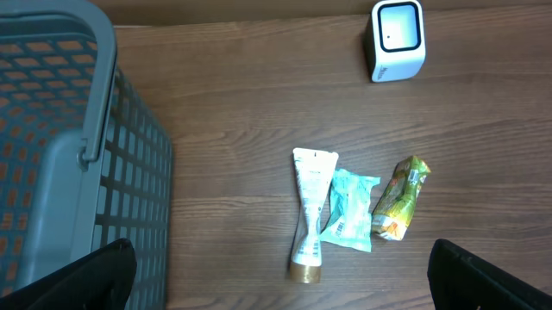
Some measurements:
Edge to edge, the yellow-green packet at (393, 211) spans 55 mm.
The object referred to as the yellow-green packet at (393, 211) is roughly 137 mm long.
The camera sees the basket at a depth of 226 mm.
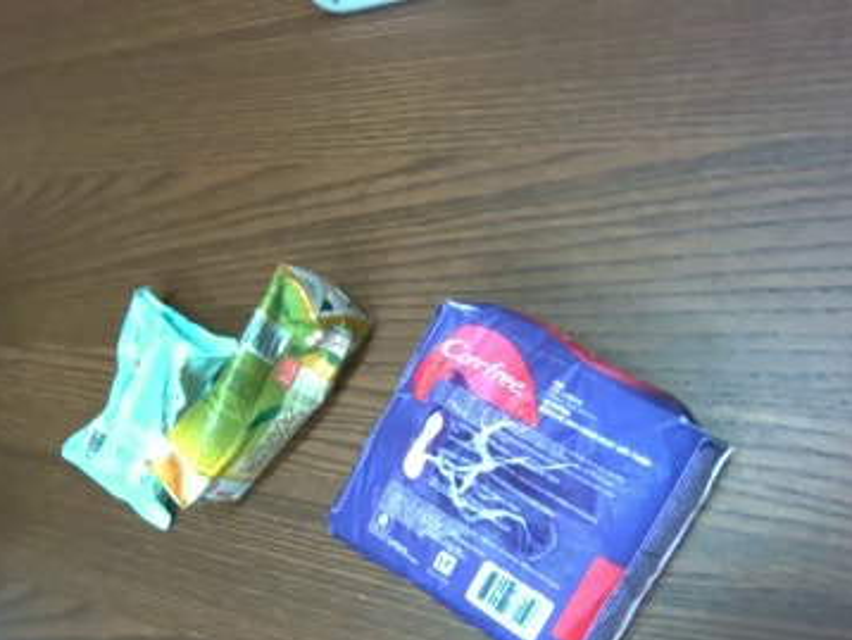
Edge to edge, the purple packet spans 130 mm.
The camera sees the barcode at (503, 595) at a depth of 314 mm.
